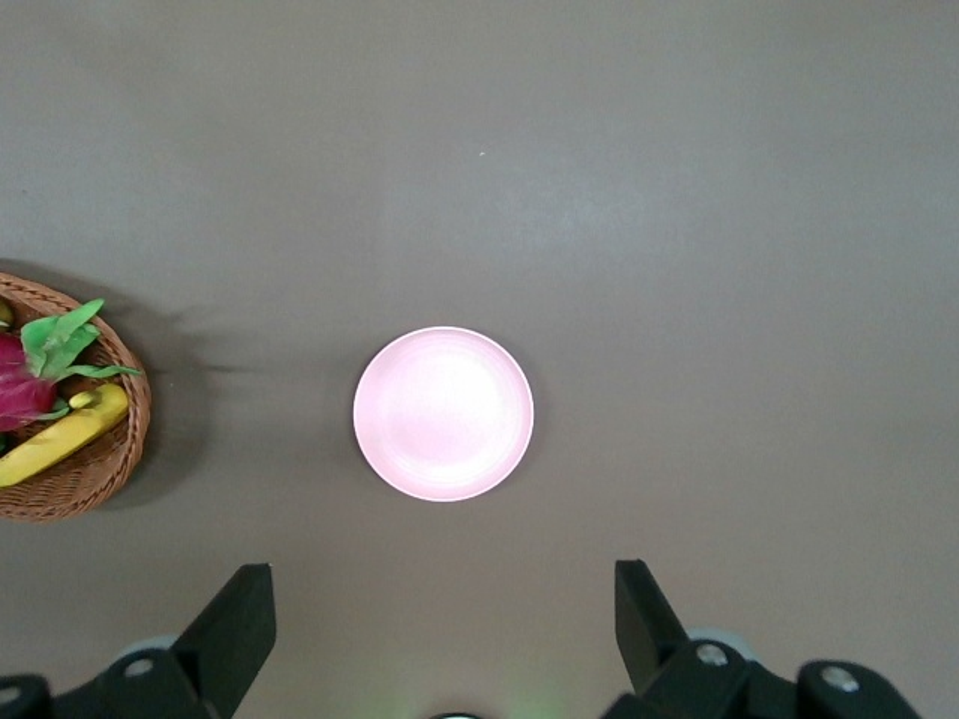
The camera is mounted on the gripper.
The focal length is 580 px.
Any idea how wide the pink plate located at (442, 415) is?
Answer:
Approx. 199 mm
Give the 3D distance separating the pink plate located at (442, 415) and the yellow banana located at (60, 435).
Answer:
Approx. 386 mm
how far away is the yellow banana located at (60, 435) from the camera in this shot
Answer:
Approx. 577 mm
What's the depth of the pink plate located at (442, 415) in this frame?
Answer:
Approx. 649 mm
